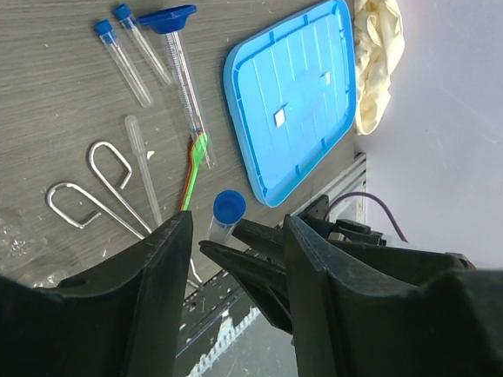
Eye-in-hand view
Suppose the blue-capped test tube at (103, 28) and a cup placed at the exact middle of the image trade positions. Which way does the blue-capped test tube at (103, 28) travel, right or left?
Right.
Which way, rightward or leftward in the camera's view, must the pipette at (131, 122) be slid to knock into the blue cap at (230, 206)?
Rightward.
Of the blue cap at (230, 206) and the pipette at (131, 122), how many sit further left in the photo than the pipette at (131, 122): one or none?
None.
If you crop this photo from the top edge downward, is the blue-capped test tube at (103, 28) the last of the two to be cut away, compared with the pipette at (131, 122)?
No.
To open up the sideways distance to the blue-capped test tube at (103, 28), should the arm shift right or left as seen by the wrist camera?
Right.
